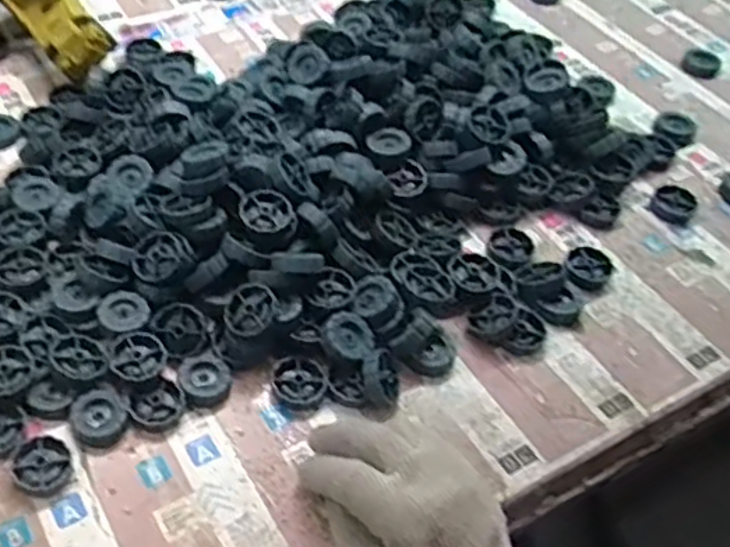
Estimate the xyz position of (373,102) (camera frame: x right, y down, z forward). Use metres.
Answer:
(0.006, -0.147, 0.681)

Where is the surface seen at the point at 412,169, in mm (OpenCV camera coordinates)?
(40, -90, 692)

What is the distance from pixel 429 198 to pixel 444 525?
1.024 feet

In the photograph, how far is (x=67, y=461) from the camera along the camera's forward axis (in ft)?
1.62

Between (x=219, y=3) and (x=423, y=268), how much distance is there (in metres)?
0.44

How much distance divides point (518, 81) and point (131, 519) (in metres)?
0.52

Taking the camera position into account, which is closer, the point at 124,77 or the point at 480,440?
the point at 480,440

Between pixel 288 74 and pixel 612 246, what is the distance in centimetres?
32.7

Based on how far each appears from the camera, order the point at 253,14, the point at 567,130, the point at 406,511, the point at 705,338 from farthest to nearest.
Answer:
the point at 253,14 > the point at 567,130 > the point at 705,338 > the point at 406,511

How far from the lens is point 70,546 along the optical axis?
18.39 inches

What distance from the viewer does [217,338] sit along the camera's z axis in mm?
572

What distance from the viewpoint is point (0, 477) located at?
48.4cm

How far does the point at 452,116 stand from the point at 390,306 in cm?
21.5

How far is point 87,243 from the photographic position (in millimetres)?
610

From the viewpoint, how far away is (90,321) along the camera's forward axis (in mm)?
557

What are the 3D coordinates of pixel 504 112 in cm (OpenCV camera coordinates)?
(12.0, -14.1, 70.8)

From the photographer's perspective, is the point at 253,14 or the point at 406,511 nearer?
the point at 406,511

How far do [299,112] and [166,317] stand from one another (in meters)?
0.23

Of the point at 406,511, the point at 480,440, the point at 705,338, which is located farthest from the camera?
the point at 705,338

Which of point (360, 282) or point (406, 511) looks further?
point (360, 282)

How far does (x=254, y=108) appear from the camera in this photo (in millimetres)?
712

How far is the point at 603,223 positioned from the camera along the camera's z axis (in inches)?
28.66

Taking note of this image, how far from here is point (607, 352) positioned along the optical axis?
2.101 ft
